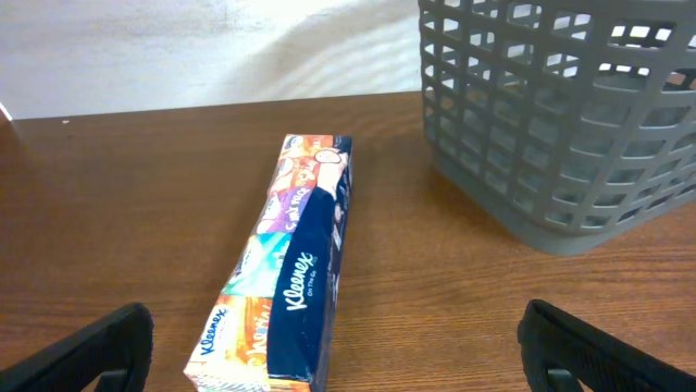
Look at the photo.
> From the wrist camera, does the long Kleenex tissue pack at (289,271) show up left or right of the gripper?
Left
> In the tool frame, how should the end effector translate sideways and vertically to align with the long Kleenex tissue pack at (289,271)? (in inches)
1.5 in left, 3.0 in down
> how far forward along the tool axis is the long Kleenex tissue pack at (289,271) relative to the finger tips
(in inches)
4.7 in
